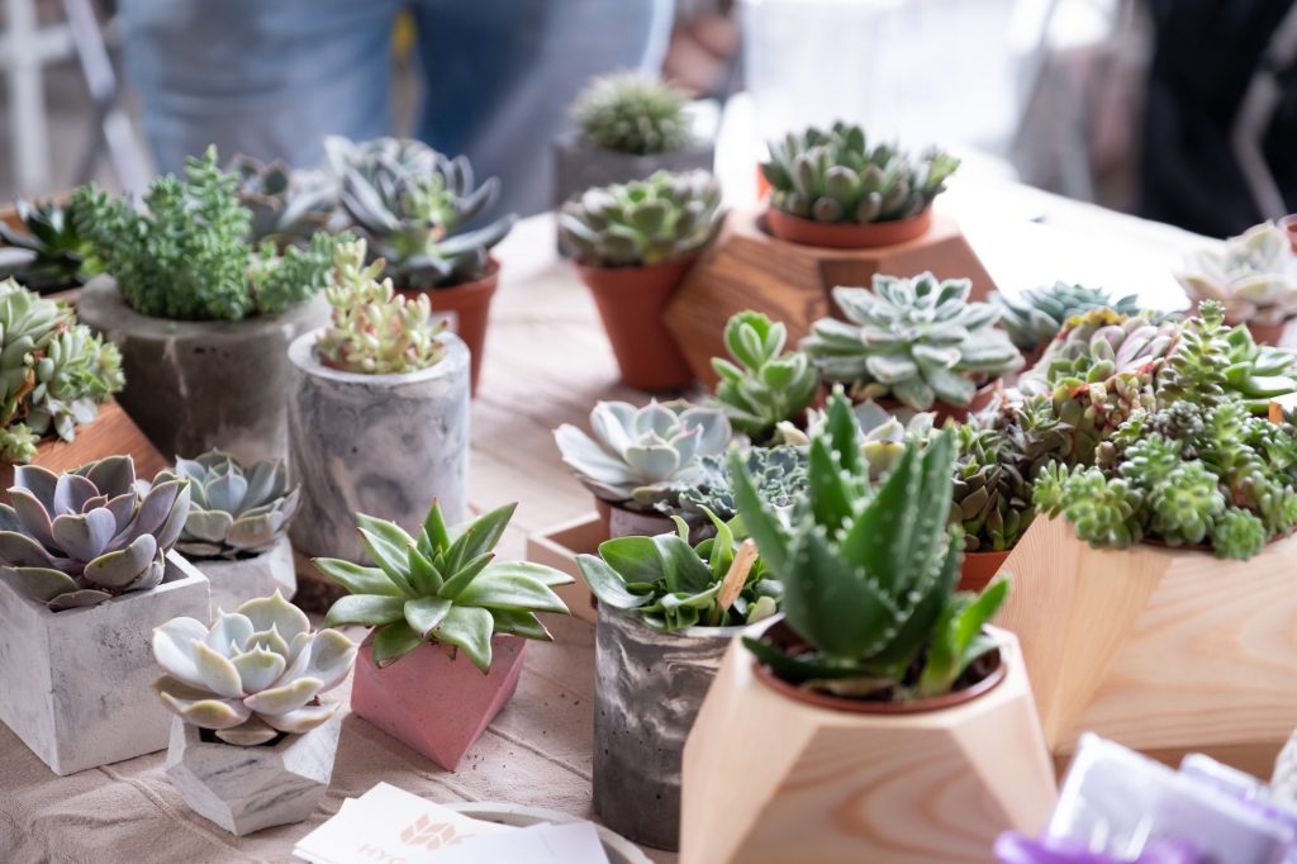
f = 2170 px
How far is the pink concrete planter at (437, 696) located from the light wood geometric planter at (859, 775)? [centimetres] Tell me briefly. approx 26.7 centimeters
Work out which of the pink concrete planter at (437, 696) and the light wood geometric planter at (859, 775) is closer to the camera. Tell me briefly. Going with the light wood geometric planter.
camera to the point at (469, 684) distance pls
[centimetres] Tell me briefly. That's 98.8 centimeters.
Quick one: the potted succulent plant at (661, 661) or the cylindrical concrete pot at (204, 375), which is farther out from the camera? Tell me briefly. The farther one is the cylindrical concrete pot.
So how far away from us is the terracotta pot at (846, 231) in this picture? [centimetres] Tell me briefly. Somewhere near 129.7 centimeters.
